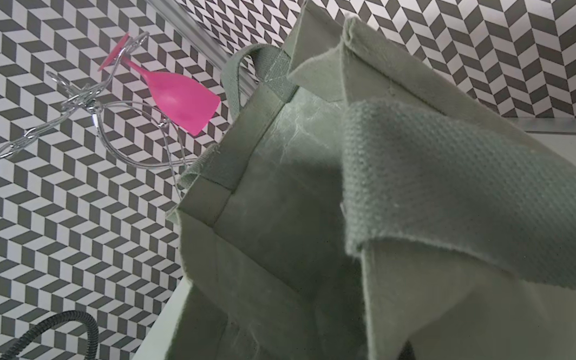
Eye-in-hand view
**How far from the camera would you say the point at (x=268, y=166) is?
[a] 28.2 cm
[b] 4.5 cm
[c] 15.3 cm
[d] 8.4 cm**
a

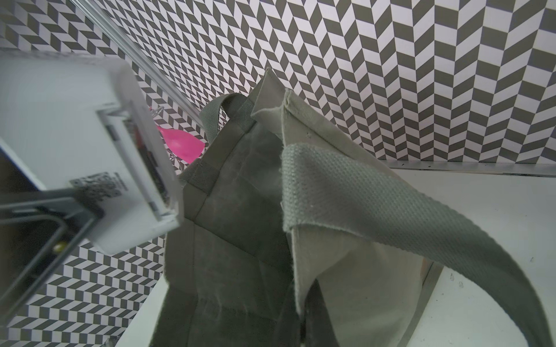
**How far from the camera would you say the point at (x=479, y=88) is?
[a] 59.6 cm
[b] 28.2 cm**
b

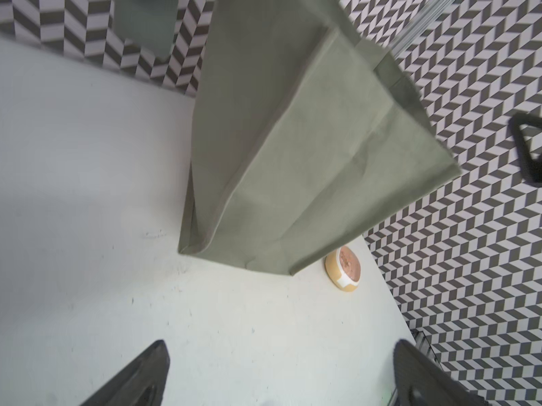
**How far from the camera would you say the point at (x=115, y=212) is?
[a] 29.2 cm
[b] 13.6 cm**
a

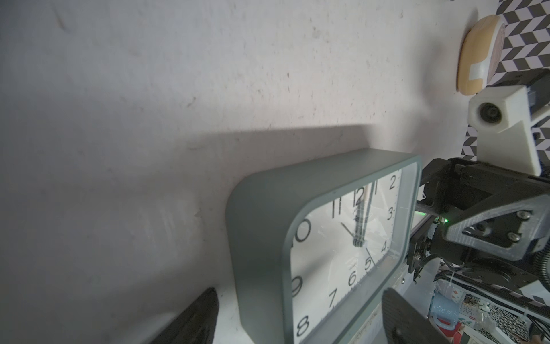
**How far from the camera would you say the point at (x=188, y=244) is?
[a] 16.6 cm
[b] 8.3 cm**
b

